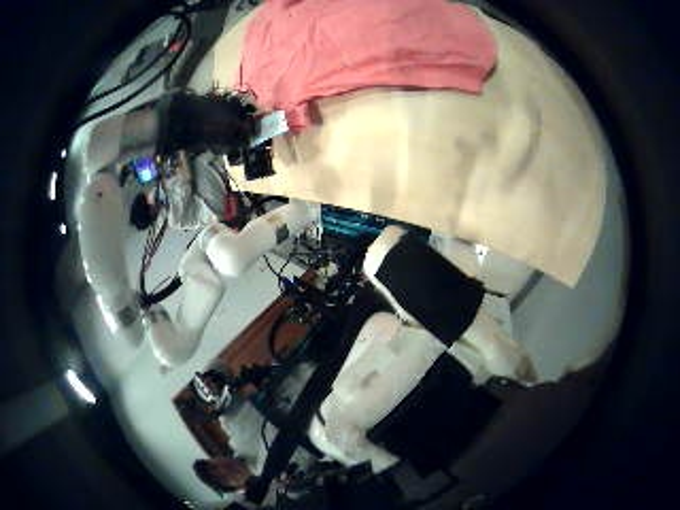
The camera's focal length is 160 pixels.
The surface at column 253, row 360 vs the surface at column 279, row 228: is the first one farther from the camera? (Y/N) Y.
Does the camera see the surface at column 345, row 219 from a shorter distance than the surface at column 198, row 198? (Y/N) Y.
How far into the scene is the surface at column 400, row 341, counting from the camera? 14.7 cm.
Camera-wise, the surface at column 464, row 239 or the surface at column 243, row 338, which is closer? The surface at column 464, row 239.
